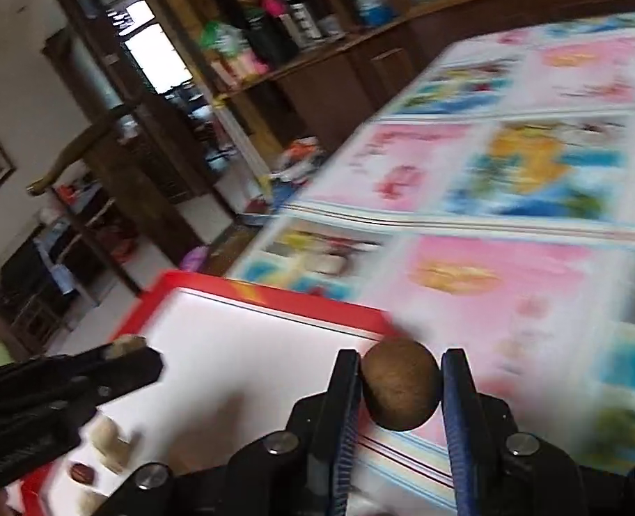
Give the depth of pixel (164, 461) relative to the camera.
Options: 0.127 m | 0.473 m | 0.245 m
0.245 m
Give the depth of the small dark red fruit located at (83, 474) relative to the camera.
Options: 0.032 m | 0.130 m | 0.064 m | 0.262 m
0.262 m
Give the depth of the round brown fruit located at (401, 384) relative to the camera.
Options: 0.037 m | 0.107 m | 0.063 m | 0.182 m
0.107 m
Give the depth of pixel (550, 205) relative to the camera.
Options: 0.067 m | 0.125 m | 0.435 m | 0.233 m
0.233 m
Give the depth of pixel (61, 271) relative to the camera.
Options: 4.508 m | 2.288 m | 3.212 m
3.212 m
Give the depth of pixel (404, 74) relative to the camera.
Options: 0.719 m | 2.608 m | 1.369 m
1.369 m
